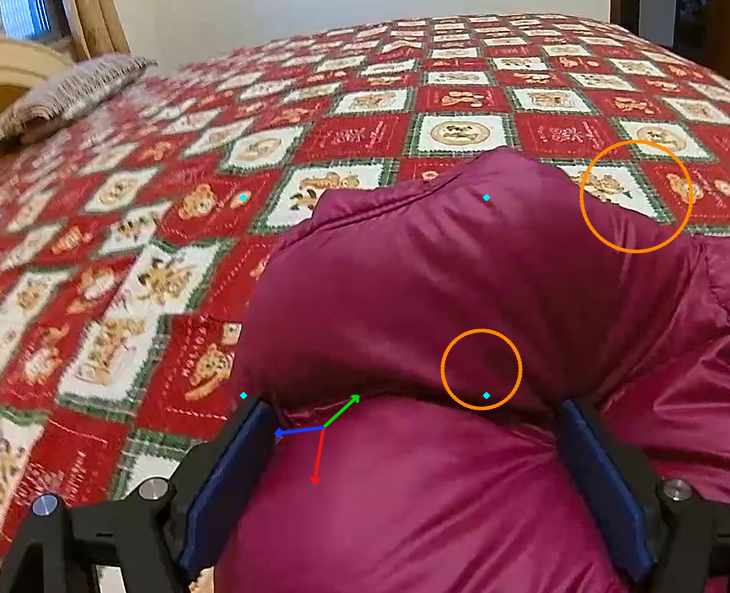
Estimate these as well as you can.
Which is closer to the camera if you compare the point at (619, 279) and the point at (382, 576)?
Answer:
point at (382, 576)
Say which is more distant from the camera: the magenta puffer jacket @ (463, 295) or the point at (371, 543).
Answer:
magenta puffer jacket @ (463, 295)
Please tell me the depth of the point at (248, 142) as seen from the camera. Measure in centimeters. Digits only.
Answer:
40.6
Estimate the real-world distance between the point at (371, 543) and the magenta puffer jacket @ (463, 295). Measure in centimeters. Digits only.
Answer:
6.2
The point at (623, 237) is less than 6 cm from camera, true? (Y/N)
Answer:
N.
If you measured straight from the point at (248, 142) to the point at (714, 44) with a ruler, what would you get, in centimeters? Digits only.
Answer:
272.8
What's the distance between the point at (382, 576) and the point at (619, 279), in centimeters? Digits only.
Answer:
9.7
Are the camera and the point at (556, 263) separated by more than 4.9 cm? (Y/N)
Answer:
Y.
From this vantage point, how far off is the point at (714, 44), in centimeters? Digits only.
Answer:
150.0
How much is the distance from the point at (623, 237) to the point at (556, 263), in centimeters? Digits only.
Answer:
2.5
